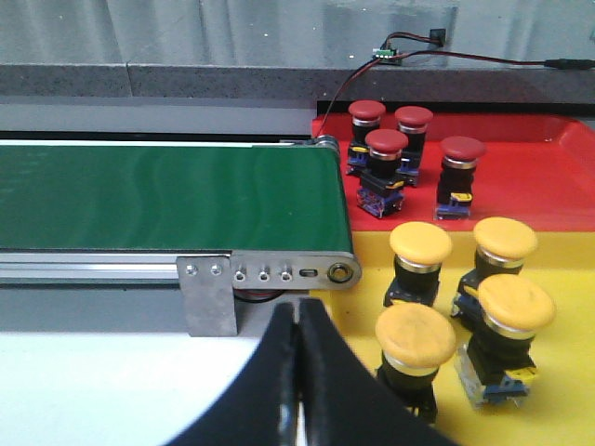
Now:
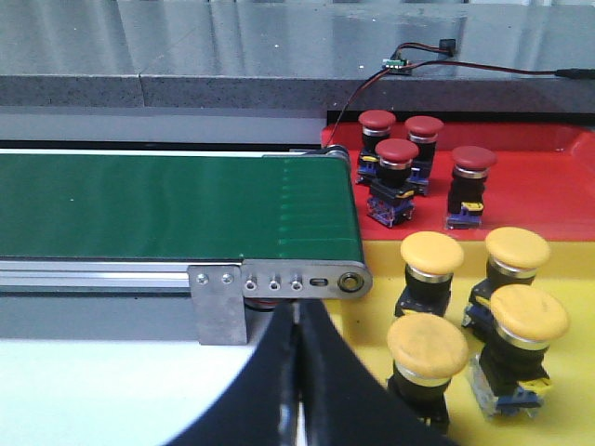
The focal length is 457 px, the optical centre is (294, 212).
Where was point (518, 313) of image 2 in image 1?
[505, 303]
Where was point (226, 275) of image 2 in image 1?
[215, 266]
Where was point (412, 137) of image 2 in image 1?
[402, 128]
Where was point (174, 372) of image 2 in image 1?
[164, 363]
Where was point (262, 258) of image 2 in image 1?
[252, 250]
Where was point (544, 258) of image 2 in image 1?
[531, 248]
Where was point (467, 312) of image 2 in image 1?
[455, 302]
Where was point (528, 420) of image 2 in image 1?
[514, 409]
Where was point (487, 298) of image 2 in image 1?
[475, 288]
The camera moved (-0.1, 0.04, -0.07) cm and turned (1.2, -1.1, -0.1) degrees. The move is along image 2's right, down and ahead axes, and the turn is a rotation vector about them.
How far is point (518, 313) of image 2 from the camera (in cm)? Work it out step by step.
Same point in image 1: (505, 303)
Lens distortion: small
With the camera's turn undone = (505, 303) rotated by (-1.2, 1.1, 0.1) degrees = (517, 314)
Shift in x = 517 - 518 = -1 px, too small to triangulate
Depth ~ 23.5 cm
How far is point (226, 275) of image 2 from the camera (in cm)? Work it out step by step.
Same point in image 1: (215, 266)
Lens distortion: small
With the camera's turn undone = (215, 266) rotated by (-1.2, 1.1, 0.1) degrees = (224, 275)
Shift in x = 224 - 226 = -2 px, too small to triangulate
Depth ~ 28.7 cm
